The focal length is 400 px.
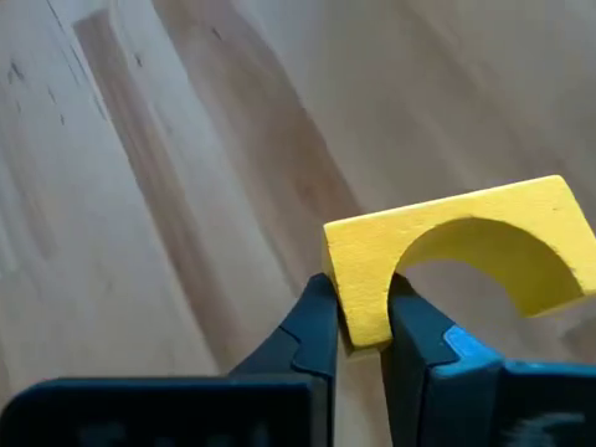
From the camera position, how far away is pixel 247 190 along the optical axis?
0.19m

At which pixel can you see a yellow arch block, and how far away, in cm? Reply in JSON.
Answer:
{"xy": [469, 253], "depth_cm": 11.6}

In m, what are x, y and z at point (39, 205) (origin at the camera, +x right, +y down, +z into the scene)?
(-0.129, -0.009, 0.204)

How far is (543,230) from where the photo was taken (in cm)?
9.3

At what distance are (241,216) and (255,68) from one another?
0.250 feet

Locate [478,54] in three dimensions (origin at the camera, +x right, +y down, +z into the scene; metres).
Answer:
(0.087, -0.081, 0.189)

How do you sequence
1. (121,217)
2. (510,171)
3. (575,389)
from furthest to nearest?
(121,217)
(510,171)
(575,389)

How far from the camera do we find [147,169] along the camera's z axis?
20.0 cm

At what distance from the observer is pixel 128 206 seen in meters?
0.20

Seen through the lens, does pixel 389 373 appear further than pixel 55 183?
No

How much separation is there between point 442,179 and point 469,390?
0.460ft

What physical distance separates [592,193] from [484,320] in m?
0.07

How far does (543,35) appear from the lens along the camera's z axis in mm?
187

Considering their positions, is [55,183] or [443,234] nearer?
[443,234]

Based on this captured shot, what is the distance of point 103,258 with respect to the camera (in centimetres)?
19.4

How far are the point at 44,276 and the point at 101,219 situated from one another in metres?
0.04

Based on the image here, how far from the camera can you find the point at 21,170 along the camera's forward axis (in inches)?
8.27

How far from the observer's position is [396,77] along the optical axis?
19.2cm
